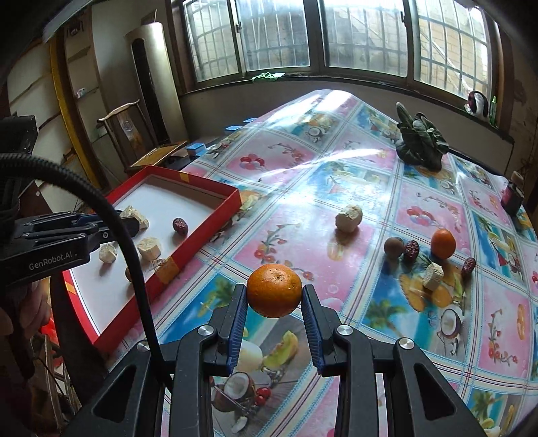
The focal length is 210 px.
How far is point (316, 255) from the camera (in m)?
0.220
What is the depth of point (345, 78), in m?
0.920
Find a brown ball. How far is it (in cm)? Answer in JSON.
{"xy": [395, 246], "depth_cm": 19.0}
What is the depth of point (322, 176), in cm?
32.5
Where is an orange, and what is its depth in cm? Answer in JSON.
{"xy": [273, 285], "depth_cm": 11.3}
